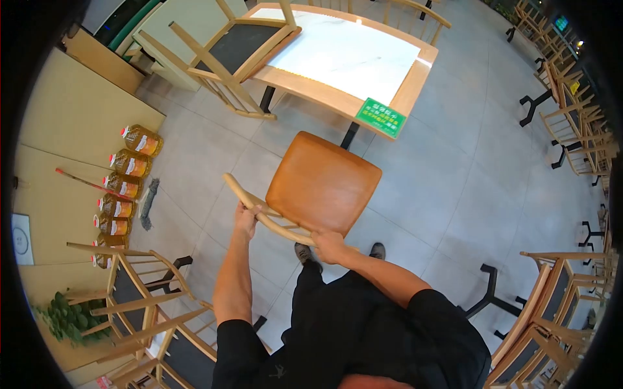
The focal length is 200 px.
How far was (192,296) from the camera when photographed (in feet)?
2.917

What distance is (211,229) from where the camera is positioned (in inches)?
55.44

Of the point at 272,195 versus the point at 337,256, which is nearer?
the point at 337,256

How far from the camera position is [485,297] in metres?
0.955

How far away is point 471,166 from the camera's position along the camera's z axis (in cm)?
118.8

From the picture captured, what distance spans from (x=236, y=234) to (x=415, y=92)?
749mm

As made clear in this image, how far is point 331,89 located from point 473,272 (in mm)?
1599

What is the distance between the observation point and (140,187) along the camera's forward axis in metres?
1.488

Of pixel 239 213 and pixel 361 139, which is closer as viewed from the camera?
pixel 239 213

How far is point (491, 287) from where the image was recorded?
96.6cm

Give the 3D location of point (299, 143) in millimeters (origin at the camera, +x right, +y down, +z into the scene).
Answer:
(-93, -278, 915)

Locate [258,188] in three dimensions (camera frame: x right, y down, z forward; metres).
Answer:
(-0.464, -0.107, 1.476)

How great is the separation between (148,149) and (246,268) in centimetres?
187.5

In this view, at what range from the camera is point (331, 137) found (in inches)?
55.47

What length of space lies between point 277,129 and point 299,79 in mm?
821

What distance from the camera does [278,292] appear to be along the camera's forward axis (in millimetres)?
1249

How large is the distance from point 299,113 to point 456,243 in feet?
5.121

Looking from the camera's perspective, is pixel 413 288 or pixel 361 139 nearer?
pixel 413 288

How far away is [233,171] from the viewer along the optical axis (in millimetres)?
1436

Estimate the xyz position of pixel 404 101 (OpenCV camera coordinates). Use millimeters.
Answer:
(298, -354, 590)

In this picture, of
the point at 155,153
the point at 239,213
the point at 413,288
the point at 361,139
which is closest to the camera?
the point at 413,288

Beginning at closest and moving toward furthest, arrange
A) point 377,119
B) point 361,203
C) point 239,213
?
1. point 239,213
2. point 377,119
3. point 361,203

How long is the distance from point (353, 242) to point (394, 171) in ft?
1.789
